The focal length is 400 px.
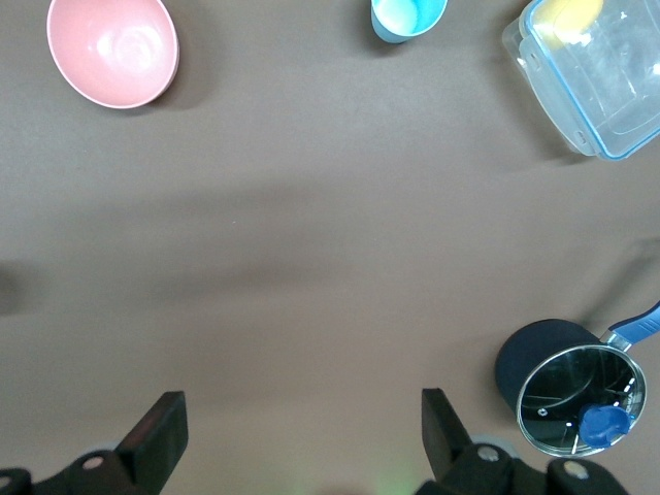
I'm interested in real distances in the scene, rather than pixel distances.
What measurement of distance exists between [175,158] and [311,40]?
0.22 meters

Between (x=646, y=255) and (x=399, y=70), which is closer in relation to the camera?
(x=399, y=70)

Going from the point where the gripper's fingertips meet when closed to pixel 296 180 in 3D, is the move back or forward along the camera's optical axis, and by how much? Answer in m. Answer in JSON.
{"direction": "forward", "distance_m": 0.352}

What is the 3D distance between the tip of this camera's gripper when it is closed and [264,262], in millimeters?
394

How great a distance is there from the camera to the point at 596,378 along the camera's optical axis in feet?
1.86

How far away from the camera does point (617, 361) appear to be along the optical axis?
0.53 metres

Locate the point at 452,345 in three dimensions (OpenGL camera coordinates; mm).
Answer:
(177, -143, -589)

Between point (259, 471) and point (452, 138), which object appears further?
point (259, 471)

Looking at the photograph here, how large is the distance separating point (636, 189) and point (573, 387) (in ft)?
0.96

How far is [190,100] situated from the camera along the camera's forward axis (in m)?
0.49

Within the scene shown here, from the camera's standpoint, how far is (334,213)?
529 mm

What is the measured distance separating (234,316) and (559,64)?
0.50m

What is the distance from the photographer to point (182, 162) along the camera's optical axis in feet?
1.66

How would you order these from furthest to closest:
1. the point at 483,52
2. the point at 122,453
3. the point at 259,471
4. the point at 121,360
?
the point at 259,471, the point at 121,360, the point at 483,52, the point at 122,453

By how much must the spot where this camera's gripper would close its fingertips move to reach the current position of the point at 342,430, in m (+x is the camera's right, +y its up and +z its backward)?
(0.027, -0.227, -0.464)

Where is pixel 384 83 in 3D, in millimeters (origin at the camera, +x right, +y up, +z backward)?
(63, 203, -485)

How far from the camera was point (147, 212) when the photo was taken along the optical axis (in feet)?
1.72

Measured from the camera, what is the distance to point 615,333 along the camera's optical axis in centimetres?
51.1

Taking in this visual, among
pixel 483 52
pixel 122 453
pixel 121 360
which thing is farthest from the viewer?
pixel 121 360

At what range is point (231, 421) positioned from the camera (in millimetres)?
619

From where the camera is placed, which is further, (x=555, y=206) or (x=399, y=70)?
(x=555, y=206)

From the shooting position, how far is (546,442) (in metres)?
0.56

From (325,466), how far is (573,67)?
2.148 ft

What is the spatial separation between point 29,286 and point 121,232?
0.518 feet

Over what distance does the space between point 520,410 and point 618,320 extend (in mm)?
208

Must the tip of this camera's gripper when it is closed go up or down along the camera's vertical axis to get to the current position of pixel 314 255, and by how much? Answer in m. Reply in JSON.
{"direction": "up", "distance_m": 0.051}

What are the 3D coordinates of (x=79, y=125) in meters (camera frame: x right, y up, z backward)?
(-0.314, 0.154, -0.491)
